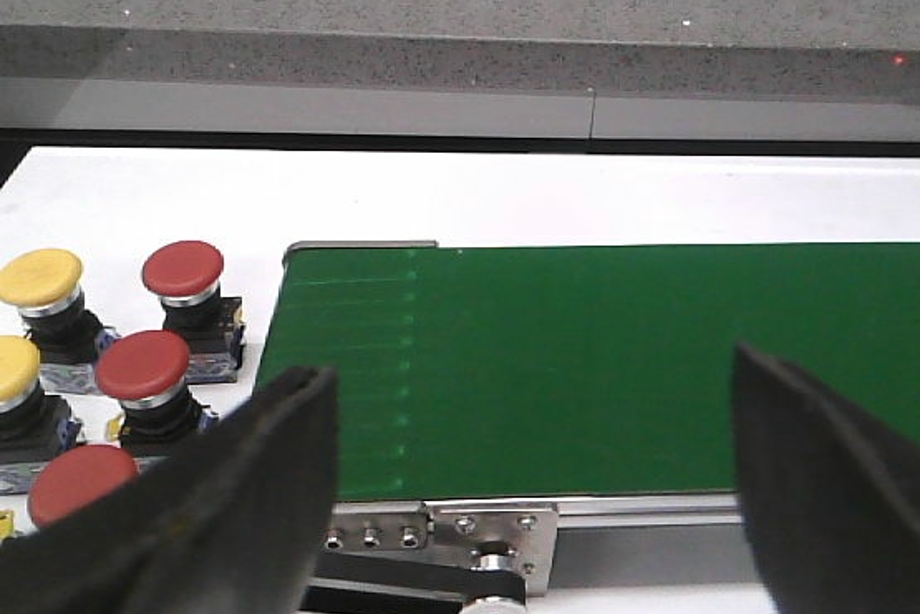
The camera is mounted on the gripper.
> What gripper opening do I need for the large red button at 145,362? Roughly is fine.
Measured across, the large red button at 145,362 comes to 4 cm.
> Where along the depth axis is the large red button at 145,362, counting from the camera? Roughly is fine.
Seen from the camera, the large red button at 145,362 lies at a depth of 36 cm.
